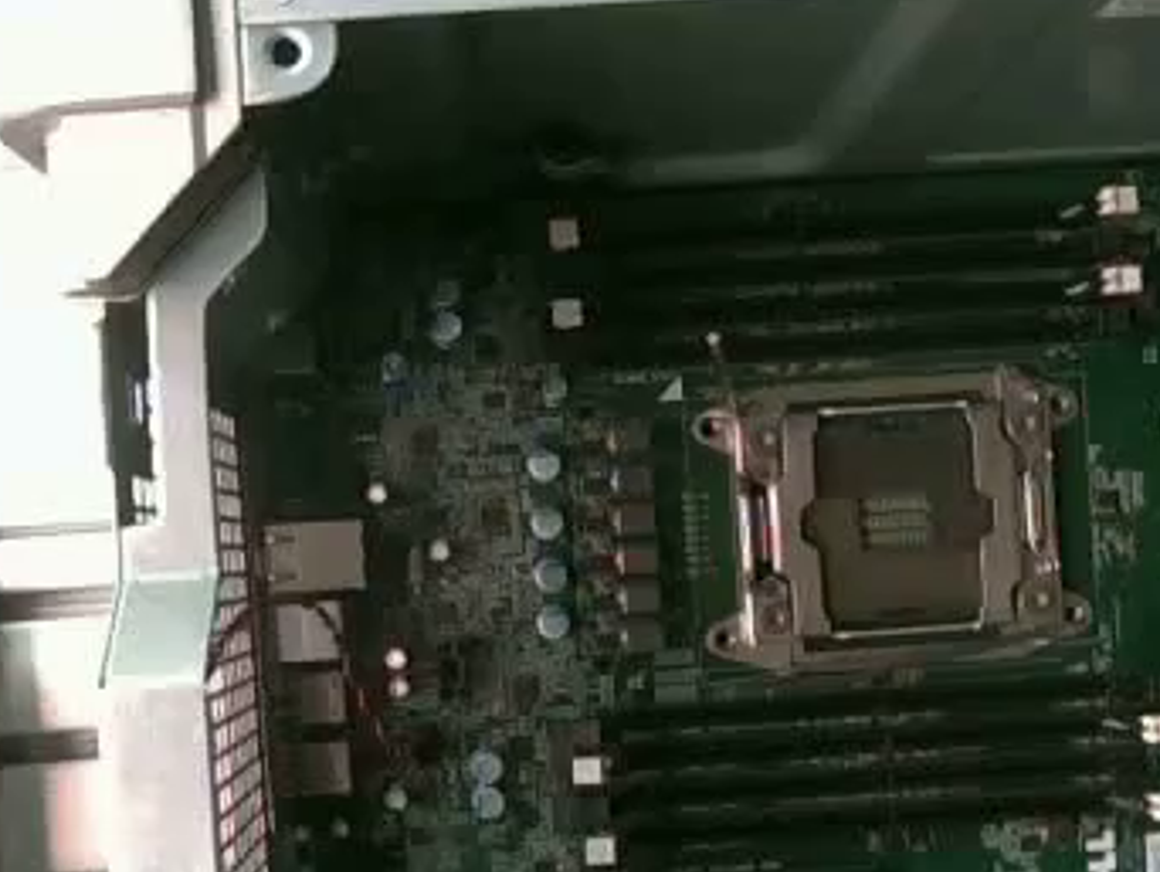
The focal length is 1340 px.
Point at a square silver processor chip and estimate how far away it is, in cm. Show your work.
Pixel: (897, 524)
Endpoints: (736, 534), (1054, 508)
Size in pixels = √((1054 - 736)² + (534 - 508)²) = 319 px
True size ≈ 8.5 cm
Distance from the camera = focal length × true size / size in pixels = 1340 × 8.5 / 319 = 35.7 cm
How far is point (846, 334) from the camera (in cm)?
35.5
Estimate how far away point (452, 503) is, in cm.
35.5
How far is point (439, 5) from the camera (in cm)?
20.7
